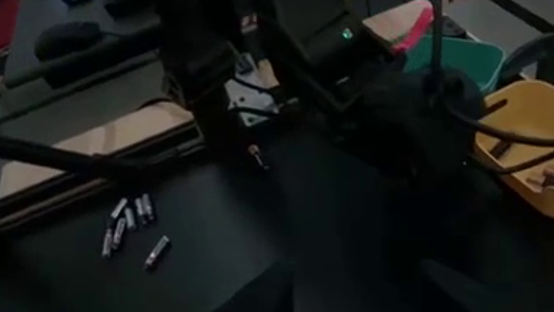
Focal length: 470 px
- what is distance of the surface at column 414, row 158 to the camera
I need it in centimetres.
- 34.6 cm from the camera.
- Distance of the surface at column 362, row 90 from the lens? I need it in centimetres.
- Maybe 37.1 cm.
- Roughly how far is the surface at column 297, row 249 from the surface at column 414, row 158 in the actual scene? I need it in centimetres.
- That's roughly 20.8 cm.
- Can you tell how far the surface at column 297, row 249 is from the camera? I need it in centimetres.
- I'd say 50.9 cm.
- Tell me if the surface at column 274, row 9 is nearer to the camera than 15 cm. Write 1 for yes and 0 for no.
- 0
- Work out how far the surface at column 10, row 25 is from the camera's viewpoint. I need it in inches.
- The depth is 95.3 in.
